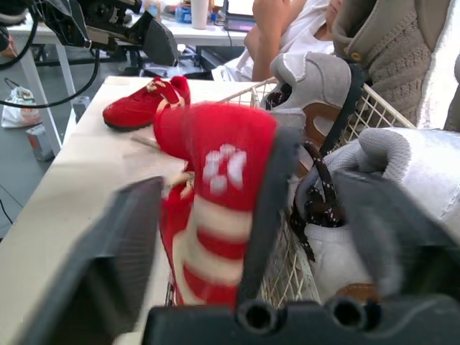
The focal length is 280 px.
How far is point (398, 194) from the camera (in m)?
0.08
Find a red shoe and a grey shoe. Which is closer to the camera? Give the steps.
Red shoe: pixel (131, 113), depth ≈ 46.7 cm
Grey shoe: pixel (317, 106), depth ≈ 20.5 cm
Comparison: 20.5 < 46.7
Closer to the camera: grey shoe
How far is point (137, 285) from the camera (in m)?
0.07
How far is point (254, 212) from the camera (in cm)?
10.6
